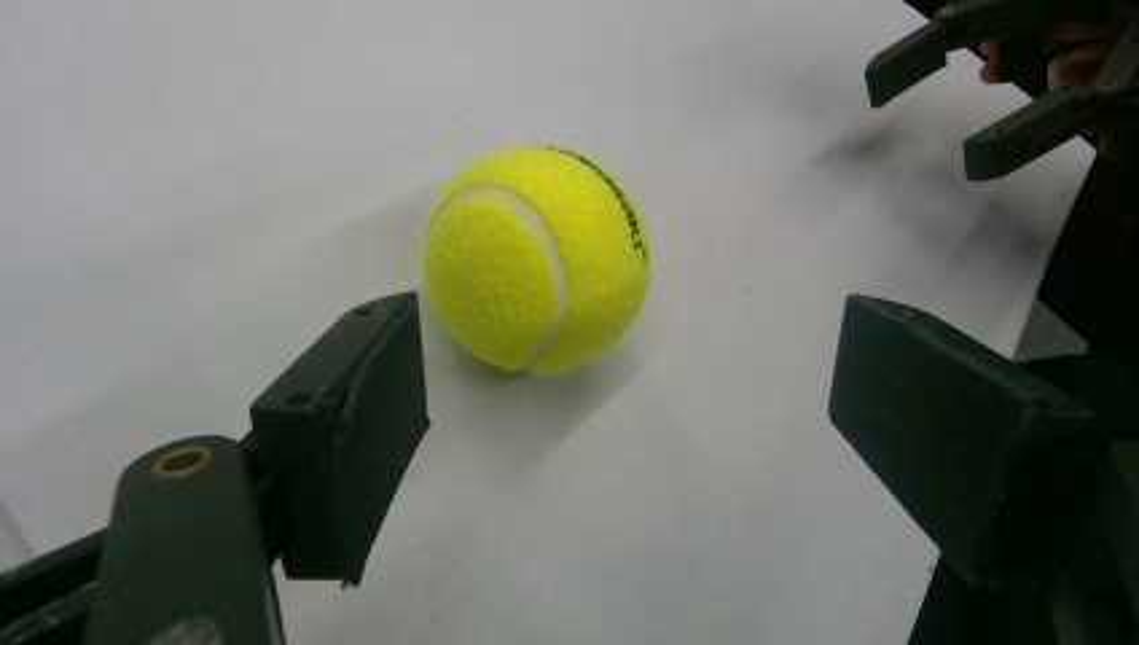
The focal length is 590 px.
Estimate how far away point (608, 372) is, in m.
0.205
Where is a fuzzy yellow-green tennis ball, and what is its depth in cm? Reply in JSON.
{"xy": [535, 253], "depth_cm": 14.4}
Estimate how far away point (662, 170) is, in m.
0.267
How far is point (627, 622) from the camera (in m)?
0.166
